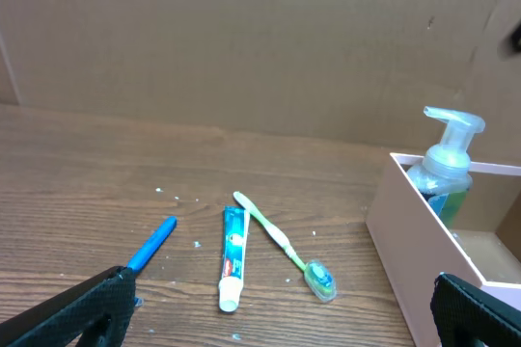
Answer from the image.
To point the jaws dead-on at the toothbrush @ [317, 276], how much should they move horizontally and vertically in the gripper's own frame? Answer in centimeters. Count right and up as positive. 3.4, -14.6
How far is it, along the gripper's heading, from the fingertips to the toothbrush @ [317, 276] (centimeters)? 15.5
